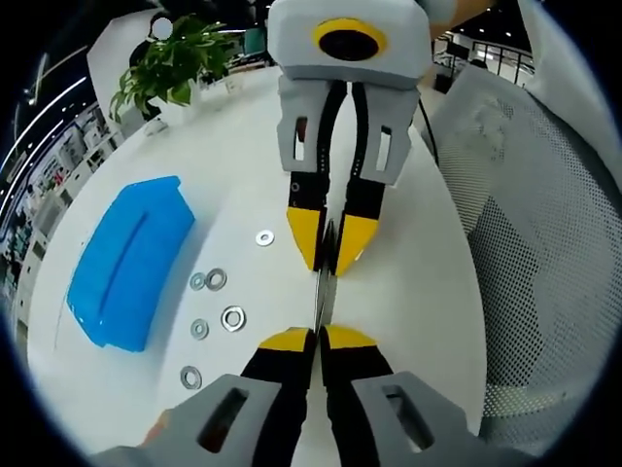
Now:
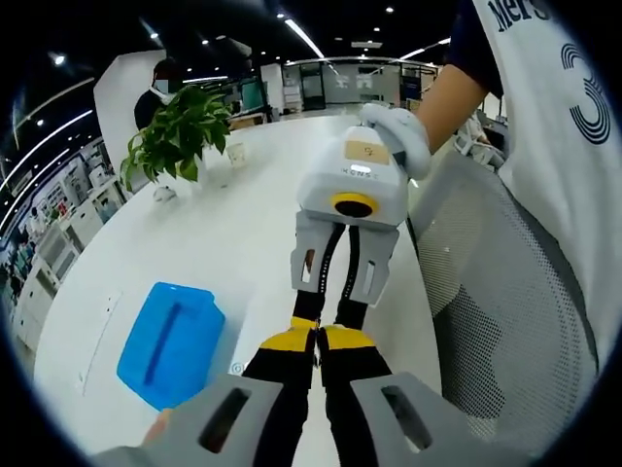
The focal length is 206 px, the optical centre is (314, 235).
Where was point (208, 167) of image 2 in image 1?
[203, 100]
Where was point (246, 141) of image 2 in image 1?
[245, 75]
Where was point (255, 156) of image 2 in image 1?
[253, 84]
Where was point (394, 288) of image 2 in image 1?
[414, 188]
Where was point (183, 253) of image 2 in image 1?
[164, 167]
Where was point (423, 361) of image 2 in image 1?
[461, 280]
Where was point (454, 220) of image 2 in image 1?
[477, 130]
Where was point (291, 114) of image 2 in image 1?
hidden
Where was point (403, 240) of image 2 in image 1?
[419, 147]
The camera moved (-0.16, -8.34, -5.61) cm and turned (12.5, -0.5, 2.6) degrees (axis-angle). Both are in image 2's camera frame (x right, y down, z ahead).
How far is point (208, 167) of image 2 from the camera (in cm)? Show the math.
In image 1: (203, 100)
Lens distortion: too large to triangulate
Depth by eye ~ 78.6 cm
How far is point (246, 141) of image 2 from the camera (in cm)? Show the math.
In image 1: (245, 75)
Lens distortion: too large to triangulate
Depth by eye ~ 106.9 cm
